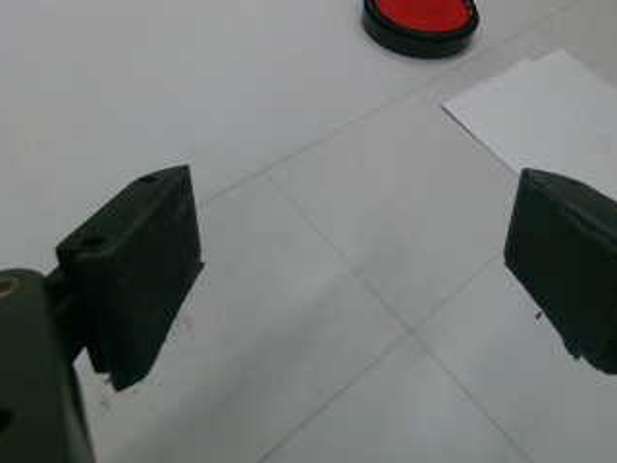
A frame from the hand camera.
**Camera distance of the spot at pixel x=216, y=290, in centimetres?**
Looks like 15.4 centimetres.

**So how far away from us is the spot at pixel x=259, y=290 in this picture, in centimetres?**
Depth: 15.5 centimetres.

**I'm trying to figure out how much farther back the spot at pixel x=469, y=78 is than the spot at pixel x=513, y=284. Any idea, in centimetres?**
6.8 centimetres.

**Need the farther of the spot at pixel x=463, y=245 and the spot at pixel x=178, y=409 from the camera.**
the spot at pixel x=463, y=245

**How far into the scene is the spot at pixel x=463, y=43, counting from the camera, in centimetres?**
I'd say 23.5 centimetres.

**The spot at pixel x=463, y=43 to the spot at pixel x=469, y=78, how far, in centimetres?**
My estimate is 2.3 centimetres.

